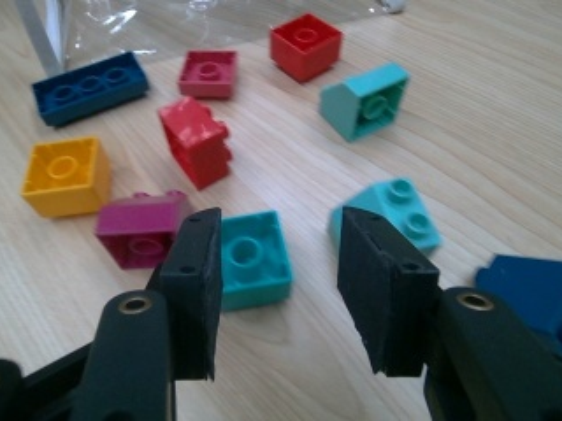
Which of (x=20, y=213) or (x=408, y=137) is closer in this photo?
(x=20, y=213)

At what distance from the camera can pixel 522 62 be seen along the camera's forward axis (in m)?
0.248

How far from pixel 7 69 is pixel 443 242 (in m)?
0.289

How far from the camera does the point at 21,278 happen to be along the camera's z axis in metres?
0.161

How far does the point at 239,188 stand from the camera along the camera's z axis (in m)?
0.190

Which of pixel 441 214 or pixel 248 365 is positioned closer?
pixel 248 365

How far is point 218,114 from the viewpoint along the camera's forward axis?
0.220 m

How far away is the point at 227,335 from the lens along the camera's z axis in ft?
0.491

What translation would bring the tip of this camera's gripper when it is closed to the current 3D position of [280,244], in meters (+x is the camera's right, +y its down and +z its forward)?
(0.000, 0.007, 0.038)

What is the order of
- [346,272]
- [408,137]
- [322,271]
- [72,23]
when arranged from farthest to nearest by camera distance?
[72,23] → [408,137] → [322,271] → [346,272]

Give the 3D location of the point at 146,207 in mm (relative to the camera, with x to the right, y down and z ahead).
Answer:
(-54, -1, 149)

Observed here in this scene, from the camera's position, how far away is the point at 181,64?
24.7 cm

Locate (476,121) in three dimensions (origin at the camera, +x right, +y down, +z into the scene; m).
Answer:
(0.106, -0.049, 0.218)

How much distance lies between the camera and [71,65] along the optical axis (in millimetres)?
246

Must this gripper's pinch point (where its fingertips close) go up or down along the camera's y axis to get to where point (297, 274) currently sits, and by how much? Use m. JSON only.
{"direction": "down", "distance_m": 0.021}

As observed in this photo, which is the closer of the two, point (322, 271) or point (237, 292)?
point (237, 292)

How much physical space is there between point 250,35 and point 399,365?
0.803 feet

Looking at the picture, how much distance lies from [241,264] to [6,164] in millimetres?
154

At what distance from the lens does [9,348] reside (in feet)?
0.474

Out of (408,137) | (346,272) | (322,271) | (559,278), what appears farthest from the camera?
(408,137)

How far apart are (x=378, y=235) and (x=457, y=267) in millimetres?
100

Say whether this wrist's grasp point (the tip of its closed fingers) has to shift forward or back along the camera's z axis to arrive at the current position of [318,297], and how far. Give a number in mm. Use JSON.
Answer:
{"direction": "forward", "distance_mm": 47}

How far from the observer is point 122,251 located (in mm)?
155

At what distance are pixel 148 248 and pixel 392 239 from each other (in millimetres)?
109

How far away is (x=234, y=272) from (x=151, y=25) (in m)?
0.218

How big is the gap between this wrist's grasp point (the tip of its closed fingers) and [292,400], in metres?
0.067

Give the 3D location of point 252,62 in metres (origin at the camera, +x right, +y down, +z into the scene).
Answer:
(-0.019, -0.097, 0.247)
